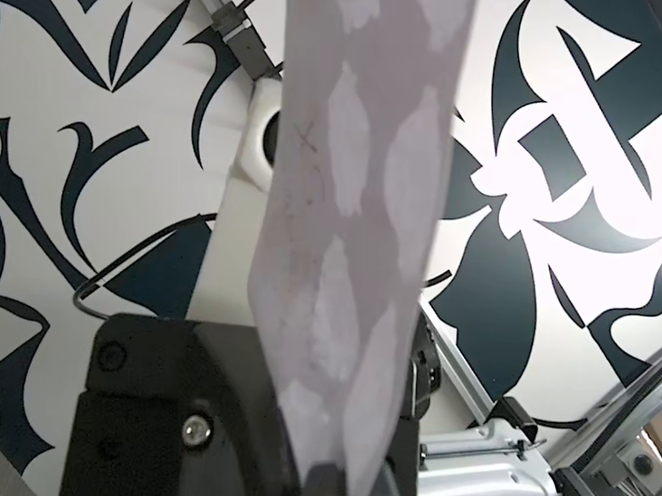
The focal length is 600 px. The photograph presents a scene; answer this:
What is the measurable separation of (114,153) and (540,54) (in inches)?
21.25

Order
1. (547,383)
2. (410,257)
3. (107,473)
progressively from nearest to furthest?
(410,257) < (107,473) < (547,383)

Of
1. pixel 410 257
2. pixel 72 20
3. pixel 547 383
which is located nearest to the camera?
pixel 410 257

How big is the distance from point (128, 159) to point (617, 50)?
635 millimetres

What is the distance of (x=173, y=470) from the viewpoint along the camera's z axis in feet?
0.536

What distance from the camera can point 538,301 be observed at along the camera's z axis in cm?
81.1

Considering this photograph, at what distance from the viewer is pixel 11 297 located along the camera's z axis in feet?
2.308

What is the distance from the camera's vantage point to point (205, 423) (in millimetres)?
157

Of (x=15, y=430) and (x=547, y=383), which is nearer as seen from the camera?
(x=15, y=430)

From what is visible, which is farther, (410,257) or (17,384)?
(17,384)

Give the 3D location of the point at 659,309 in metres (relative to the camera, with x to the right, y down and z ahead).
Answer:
(0.458, 0.075, 0.848)

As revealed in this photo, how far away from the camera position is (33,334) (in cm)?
71.6

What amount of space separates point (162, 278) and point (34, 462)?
0.248 metres

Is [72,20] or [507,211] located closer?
[72,20]

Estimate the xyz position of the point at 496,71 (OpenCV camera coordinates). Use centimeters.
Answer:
(21.3, -21.4, 74.1)

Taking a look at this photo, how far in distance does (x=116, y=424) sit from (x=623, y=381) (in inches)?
33.07

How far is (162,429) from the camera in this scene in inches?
6.68

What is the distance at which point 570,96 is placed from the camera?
763 mm

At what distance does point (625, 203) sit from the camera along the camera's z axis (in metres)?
0.806

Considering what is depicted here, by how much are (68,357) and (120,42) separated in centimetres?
35.0

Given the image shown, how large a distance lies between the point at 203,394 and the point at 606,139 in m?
0.759

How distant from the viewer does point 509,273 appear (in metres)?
0.797

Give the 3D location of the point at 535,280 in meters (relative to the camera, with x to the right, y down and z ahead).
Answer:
(0.272, 0.035, 0.805)
